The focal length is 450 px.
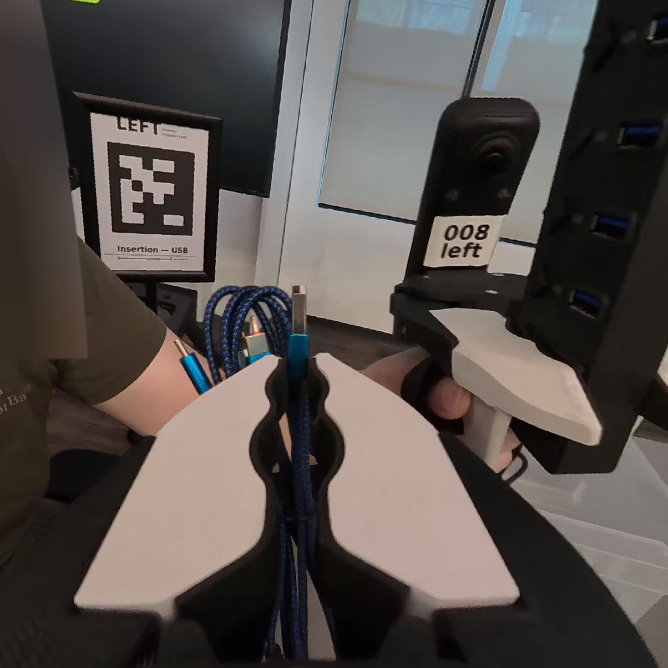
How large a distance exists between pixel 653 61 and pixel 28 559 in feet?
0.560

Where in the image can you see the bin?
(624, 534)

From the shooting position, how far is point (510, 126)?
8.70 inches

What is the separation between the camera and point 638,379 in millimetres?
142

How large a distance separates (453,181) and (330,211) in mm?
2734

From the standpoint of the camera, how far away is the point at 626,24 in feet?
0.437

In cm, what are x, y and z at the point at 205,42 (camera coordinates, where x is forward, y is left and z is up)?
(133.0, 36.9, 79.7)

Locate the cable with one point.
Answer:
(298, 435)

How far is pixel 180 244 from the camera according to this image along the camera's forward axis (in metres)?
0.907

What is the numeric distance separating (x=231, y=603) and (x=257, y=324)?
0.121 metres

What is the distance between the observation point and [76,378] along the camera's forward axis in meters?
0.403

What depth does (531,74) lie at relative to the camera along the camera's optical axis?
259.4 cm

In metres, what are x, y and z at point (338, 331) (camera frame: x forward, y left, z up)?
(3.040, -0.011, -0.010)

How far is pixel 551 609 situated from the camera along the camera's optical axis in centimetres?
6.1

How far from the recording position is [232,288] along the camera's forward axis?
20.3cm
